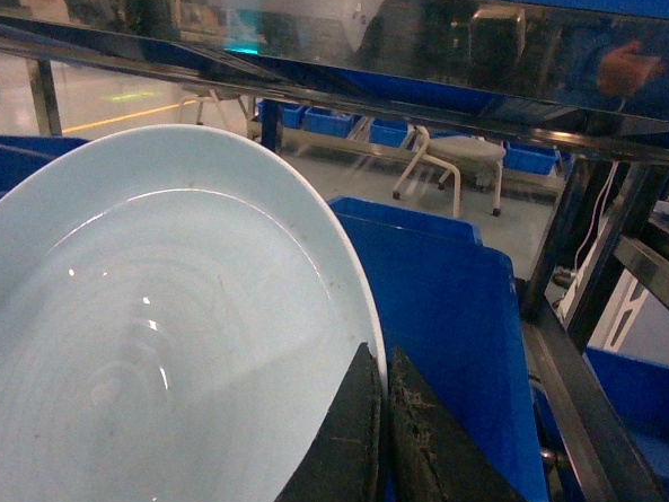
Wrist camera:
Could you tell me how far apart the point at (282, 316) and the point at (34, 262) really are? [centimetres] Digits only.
10.3
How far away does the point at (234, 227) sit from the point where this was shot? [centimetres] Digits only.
14.0
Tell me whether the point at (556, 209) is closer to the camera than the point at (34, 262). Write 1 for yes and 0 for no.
0
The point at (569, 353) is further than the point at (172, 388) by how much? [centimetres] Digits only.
62.3
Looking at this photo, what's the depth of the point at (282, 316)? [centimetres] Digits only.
12.5
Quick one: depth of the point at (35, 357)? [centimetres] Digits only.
15.1
